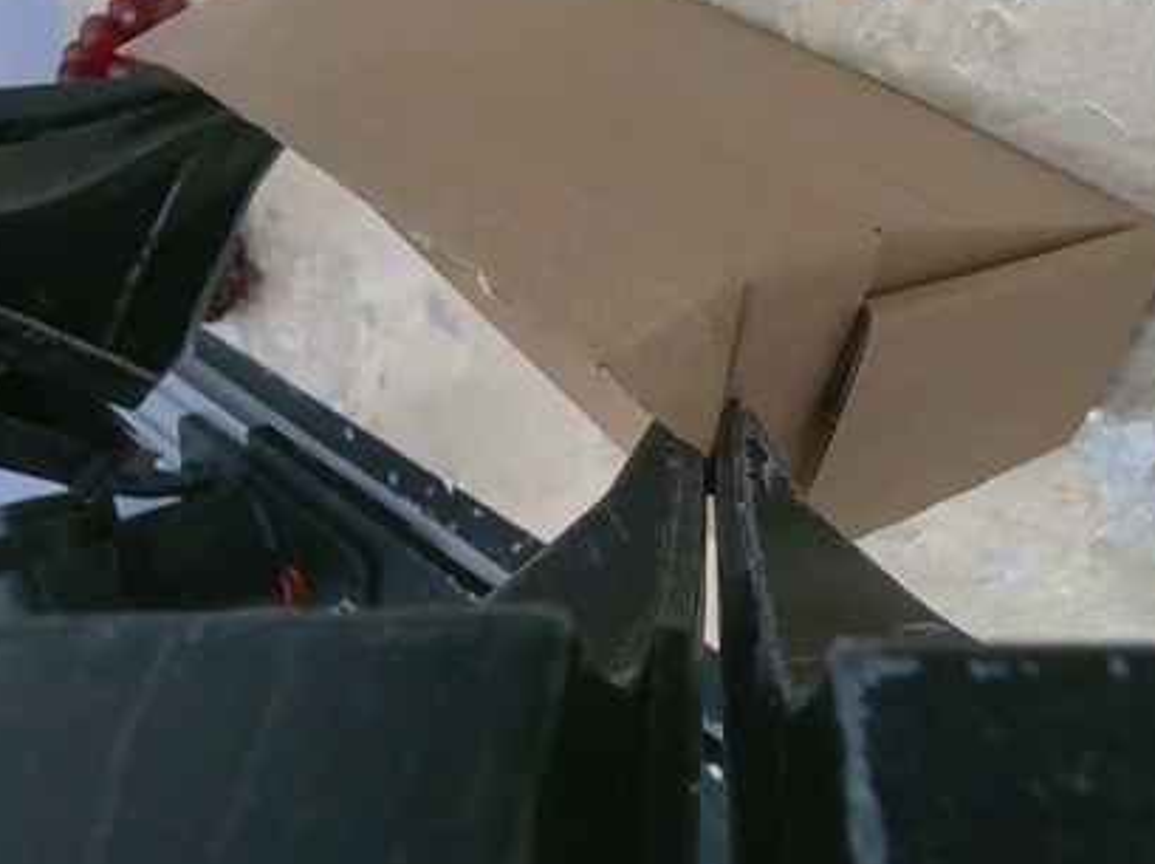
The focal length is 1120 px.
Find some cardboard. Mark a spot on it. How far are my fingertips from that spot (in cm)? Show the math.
Where the fingertips would meet: pixel (712, 427), depth ≈ 14.9 cm
Cardboard: pixel (704, 218), depth ≈ 15.5 cm
Ahead = object depth − fingertip depth = 15.5 − 14.9 = 0.6 cm
Right of the fingertips ≈ -0.1 cm
Down from the fingertips ≈ -2.8 cm
Total distance = √(ahead² + right² + down²) = √(0.6² + (-0.1)² + (-2.8)²) = 2.9 cm
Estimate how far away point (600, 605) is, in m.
0.081
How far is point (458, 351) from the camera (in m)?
0.418
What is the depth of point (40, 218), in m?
0.223
